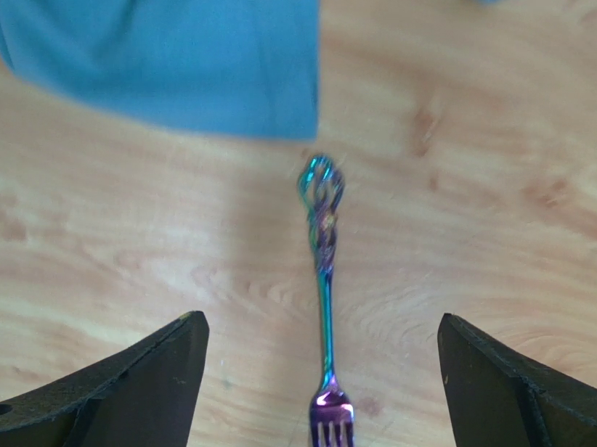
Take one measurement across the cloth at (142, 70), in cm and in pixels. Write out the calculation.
Physical size ~ 14.8 cm
Endpoints: (11, 70), (318, 70)
Size in the image = 318 - 11 = 307 px
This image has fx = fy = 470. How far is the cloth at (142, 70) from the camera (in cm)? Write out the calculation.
Distance = focal length * physical size / size in the image = 470 * 14.8 / 307 = 22.7 cm
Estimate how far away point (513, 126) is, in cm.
27.4
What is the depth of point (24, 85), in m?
0.244
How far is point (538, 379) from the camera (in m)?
0.092
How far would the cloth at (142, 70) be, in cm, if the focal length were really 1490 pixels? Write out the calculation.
Distance = focal length * physical size / size in the image = 1490 * 14.8 / 307 = 71.8 cm
